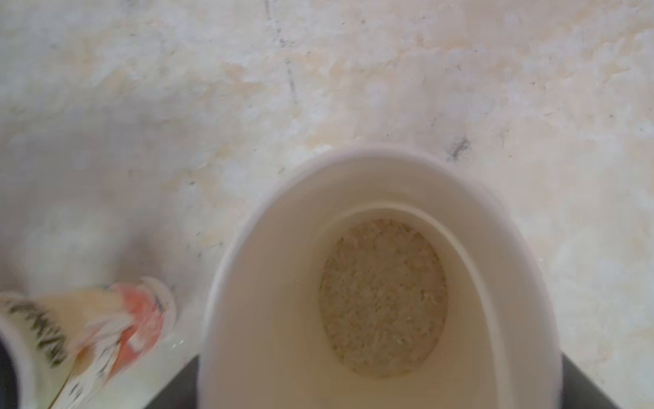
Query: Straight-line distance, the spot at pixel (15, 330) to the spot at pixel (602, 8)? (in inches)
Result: 18.9 in
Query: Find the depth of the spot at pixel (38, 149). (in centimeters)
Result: 41.5 cm
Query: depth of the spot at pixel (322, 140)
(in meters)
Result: 0.369 m
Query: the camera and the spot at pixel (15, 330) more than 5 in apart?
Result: Yes
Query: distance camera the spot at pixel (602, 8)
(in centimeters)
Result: 32.6 cm
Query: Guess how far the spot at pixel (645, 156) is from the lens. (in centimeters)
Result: 32.1 cm
